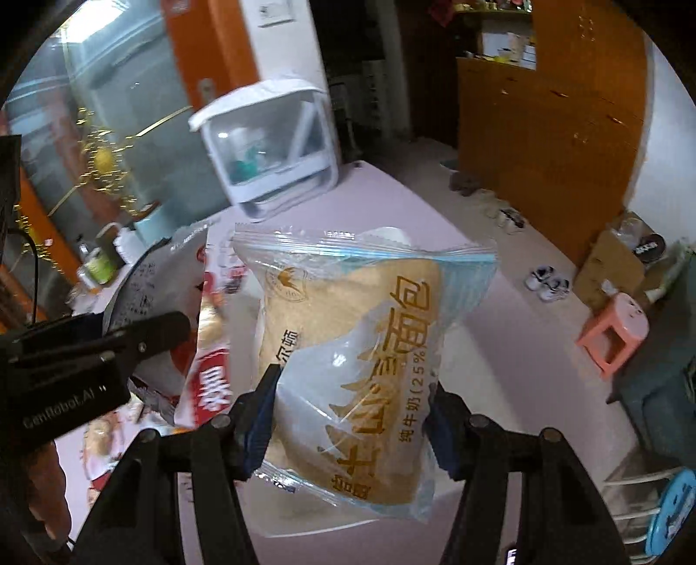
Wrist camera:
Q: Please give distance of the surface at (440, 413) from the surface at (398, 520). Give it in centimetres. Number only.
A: 22.6
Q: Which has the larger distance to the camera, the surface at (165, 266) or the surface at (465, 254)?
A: surface at (165, 266)
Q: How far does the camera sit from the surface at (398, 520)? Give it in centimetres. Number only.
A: 20.2
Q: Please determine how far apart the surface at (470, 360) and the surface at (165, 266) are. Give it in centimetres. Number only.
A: 26.2
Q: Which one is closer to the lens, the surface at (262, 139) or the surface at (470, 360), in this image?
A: surface at (470, 360)
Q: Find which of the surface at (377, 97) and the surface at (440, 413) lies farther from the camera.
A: surface at (377, 97)
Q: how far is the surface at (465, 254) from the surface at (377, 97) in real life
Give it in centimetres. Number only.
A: 312.1
